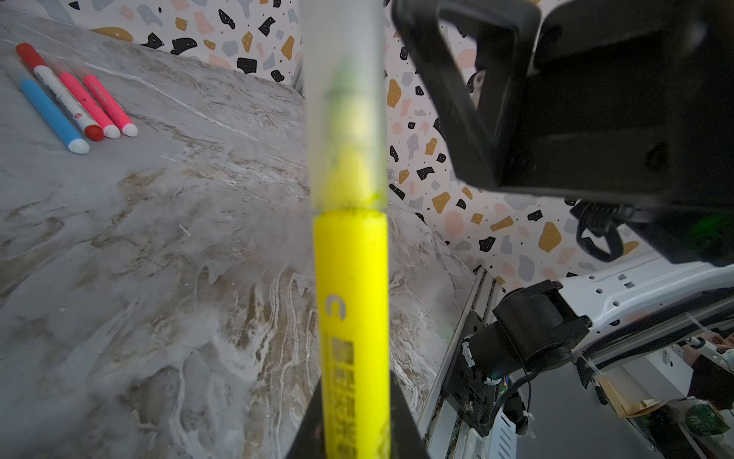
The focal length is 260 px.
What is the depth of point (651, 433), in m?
0.574
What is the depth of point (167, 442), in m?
0.172
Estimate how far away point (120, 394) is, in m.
0.174
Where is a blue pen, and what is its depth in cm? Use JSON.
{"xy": [65, 129], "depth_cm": 26.0}
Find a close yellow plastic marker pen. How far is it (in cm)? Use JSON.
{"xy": [342, 24], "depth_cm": 4.2}
